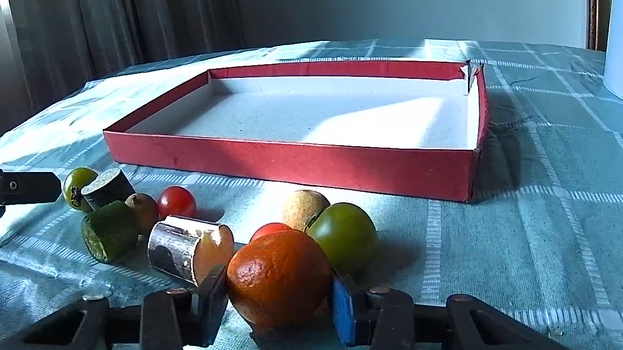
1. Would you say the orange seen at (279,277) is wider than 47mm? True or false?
False
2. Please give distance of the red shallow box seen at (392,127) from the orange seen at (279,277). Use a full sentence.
The estimated distance from the orange seen at (279,277) to the red shallow box seen at (392,127) is 228mm.
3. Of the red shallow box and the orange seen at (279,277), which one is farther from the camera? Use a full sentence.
In terms of distance to the camera, between the orange seen at (279,277) and the red shallow box the larger belongs to the red shallow box.
